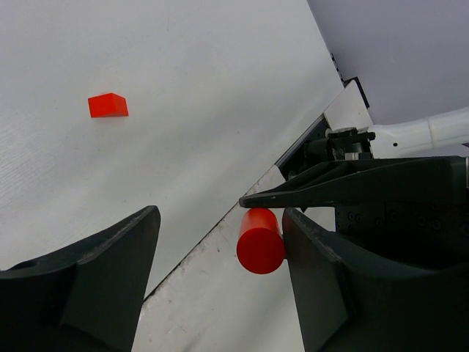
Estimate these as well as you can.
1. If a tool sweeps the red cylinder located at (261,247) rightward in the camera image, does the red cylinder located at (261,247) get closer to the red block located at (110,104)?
No
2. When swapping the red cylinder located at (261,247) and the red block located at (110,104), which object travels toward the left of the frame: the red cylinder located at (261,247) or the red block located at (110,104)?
The red cylinder
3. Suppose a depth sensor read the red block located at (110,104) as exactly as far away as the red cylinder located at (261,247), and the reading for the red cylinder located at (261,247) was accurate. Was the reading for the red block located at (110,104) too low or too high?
Too low
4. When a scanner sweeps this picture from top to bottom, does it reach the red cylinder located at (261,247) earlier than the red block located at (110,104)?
No
